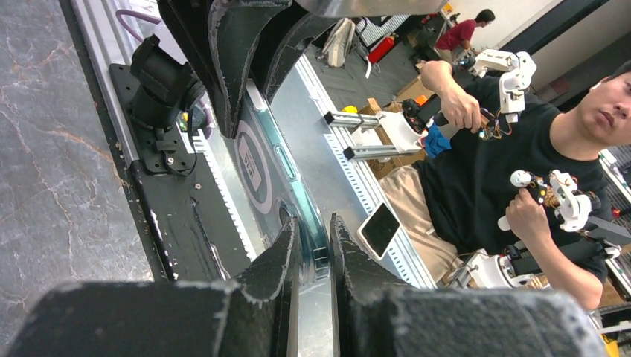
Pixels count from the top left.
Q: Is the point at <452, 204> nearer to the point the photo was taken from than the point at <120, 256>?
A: nope
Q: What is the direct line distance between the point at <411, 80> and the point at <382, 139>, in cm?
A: 430.8cm
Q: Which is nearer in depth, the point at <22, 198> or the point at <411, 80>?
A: the point at <22, 198>
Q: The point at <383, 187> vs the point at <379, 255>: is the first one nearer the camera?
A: nope
